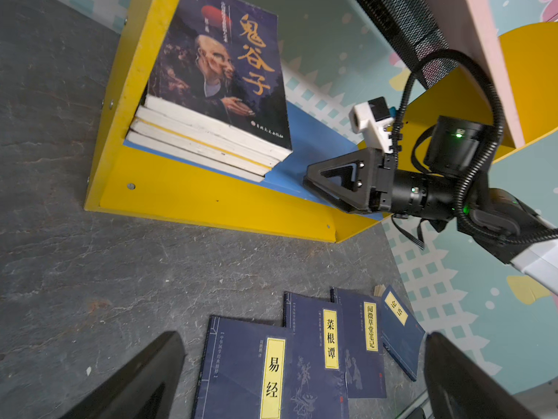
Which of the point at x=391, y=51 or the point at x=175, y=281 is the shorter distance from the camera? The point at x=175, y=281 is closer to the camera.
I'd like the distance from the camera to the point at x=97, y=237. Maybe 0.316 m.
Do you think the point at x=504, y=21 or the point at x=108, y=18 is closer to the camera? The nearer one is the point at x=108, y=18.
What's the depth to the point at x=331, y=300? 0.523 m.
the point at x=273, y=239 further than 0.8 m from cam No
